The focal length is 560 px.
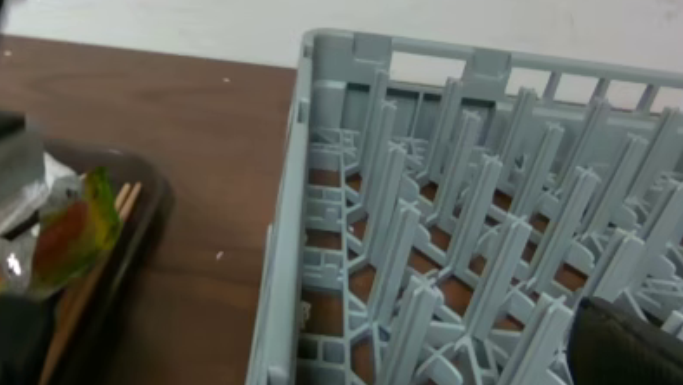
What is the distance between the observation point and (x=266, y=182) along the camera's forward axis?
422mm

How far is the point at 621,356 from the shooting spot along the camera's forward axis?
0.269ft

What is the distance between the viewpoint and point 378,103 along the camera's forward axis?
414 millimetres

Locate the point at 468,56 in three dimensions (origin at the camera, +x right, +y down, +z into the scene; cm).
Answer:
(9.6, -10.4, 43.2)

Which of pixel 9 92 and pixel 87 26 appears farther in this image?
pixel 87 26

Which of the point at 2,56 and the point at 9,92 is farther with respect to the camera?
the point at 2,56

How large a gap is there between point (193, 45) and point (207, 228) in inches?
11.45

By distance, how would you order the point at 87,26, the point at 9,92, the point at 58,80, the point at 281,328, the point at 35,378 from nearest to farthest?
the point at 35,378, the point at 281,328, the point at 9,92, the point at 58,80, the point at 87,26

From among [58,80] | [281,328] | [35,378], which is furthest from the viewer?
[58,80]

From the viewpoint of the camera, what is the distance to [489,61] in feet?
1.42

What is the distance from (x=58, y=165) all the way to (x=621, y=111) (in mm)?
409

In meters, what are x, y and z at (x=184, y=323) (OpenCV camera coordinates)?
(-0.085, 0.070, 0.304)

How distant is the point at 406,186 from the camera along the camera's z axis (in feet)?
1.35

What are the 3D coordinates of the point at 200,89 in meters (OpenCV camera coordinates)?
(-0.137, -0.100, 0.530)

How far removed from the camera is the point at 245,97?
53.0 cm

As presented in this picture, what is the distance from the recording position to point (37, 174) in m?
0.20

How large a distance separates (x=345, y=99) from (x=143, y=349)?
252mm

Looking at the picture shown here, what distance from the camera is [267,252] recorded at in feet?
1.17

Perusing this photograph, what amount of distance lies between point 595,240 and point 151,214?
29.9cm

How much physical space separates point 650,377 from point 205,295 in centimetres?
27.3

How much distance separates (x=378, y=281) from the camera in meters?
0.31

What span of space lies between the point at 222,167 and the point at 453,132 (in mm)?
180

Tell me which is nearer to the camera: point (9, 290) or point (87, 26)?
point (9, 290)
